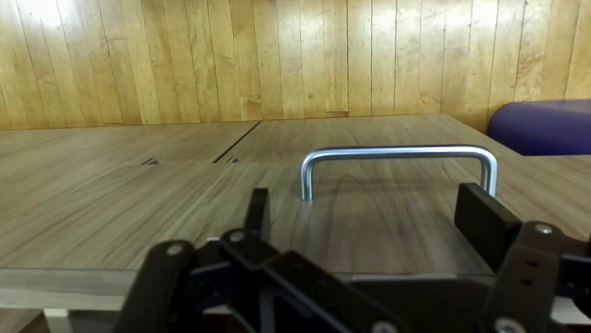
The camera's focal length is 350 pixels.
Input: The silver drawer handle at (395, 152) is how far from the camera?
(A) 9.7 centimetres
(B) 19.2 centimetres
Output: (B)
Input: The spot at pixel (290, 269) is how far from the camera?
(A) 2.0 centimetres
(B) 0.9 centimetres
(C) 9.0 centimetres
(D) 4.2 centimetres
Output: (C)
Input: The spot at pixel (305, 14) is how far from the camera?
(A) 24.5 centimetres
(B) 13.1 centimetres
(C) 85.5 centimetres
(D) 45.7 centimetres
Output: (C)
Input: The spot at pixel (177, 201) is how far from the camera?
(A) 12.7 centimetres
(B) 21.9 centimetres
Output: (B)
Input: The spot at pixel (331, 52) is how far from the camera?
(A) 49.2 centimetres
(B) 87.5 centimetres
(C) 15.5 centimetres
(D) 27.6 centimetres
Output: (B)
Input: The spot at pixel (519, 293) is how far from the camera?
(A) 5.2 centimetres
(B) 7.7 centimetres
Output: (B)
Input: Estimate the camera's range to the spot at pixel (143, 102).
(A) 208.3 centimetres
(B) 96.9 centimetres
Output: (B)
